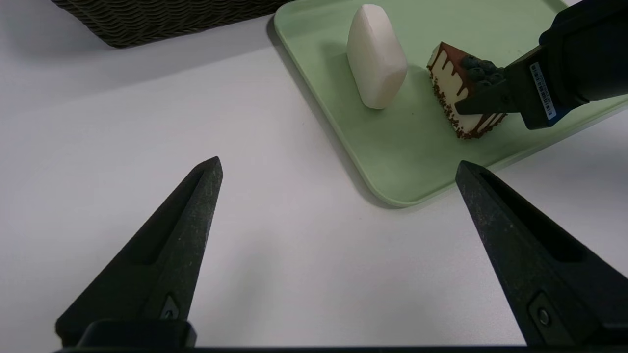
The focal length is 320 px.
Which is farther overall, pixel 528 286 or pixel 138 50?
pixel 138 50

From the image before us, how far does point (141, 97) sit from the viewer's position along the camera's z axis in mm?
300

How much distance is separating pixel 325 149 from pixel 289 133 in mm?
37

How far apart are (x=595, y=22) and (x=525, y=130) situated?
0.494 ft

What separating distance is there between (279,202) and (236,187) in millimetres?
39

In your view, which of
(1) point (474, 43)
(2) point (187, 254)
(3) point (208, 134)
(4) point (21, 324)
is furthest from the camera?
(1) point (474, 43)

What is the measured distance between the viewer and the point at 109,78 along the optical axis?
305mm

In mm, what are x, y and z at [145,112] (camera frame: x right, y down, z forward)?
(-157, -62, 293)

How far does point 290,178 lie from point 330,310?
112 millimetres

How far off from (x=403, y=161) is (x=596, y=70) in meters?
0.146

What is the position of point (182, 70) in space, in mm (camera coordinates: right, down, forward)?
(-132, -109, 318)

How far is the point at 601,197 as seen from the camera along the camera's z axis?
30.3 cm

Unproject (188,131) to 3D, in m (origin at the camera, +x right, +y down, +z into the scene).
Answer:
(-0.115, -0.043, 0.289)

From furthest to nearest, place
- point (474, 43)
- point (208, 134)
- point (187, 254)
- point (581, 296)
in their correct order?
1. point (474, 43)
2. point (208, 134)
3. point (187, 254)
4. point (581, 296)

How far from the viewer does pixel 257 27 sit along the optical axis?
356mm

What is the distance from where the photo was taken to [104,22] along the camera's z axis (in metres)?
0.282

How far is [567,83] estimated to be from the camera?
0.215 metres

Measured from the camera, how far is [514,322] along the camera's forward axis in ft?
0.801

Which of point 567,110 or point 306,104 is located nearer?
point 567,110

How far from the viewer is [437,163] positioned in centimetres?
29.9

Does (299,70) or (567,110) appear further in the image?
(299,70)

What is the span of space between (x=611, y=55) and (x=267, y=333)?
11.22 inches

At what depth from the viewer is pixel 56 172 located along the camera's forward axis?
0.259 meters
